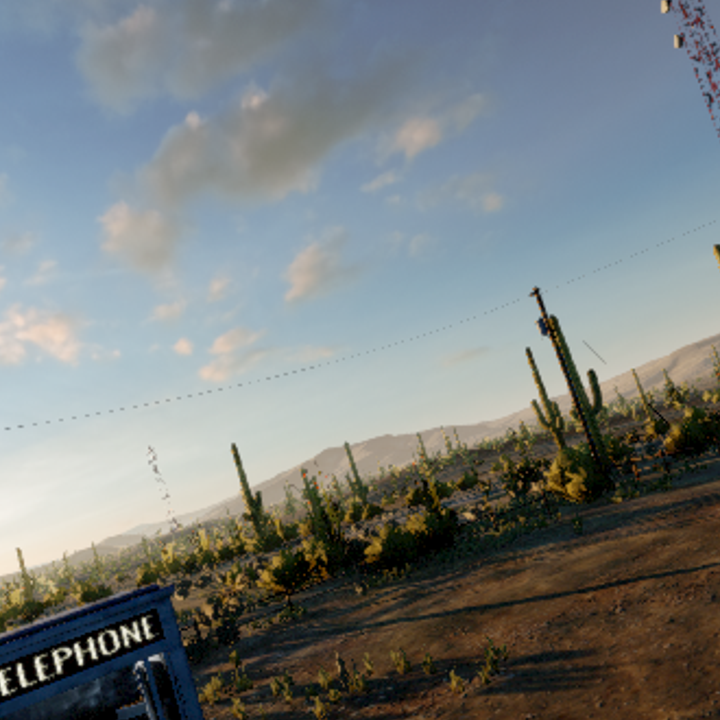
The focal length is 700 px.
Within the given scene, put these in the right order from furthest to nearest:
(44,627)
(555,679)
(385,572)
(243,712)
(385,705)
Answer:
1. (385,572)
2. (243,712)
3. (385,705)
4. (555,679)
5. (44,627)

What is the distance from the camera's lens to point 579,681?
7.88 metres

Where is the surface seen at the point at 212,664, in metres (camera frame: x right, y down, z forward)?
(-3.48, 7.41, 16.60)

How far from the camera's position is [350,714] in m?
9.59

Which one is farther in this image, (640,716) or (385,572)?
(385,572)

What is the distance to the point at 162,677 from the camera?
3.59 m

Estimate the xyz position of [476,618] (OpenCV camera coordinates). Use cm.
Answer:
(222, 495, 1276)

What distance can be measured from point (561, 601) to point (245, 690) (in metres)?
6.09

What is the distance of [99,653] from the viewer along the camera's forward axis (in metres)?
3.36

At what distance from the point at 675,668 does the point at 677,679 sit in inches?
12.6

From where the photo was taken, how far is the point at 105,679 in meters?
4.18

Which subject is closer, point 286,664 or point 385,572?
point 286,664

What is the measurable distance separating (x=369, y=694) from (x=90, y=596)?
64.2 metres

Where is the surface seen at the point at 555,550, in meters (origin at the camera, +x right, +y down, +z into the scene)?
(5.07, 5.03, 17.42)

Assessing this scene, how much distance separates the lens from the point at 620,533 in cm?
1694

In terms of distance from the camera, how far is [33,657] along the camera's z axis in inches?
127

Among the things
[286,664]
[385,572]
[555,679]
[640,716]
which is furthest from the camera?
[385,572]

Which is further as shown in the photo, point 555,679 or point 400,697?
point 400,697

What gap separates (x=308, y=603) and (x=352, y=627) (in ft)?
21.9

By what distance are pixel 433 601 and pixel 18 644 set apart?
13804 mm

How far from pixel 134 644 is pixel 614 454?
39.8 m

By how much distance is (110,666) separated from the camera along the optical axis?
3359 mm

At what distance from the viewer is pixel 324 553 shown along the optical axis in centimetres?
2760
